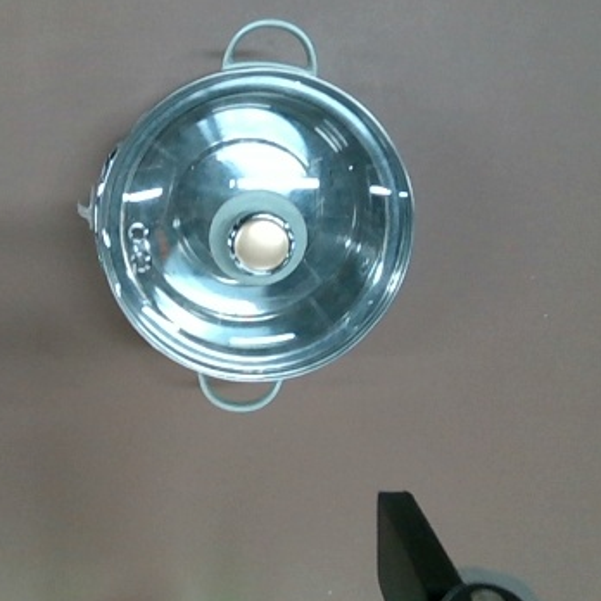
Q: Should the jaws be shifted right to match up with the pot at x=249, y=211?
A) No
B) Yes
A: B
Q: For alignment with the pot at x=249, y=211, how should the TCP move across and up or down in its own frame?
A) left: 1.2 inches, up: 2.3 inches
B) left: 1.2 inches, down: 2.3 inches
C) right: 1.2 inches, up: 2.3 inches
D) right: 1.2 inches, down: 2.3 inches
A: C
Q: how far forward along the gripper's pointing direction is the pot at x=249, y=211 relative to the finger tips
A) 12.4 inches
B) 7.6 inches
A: A
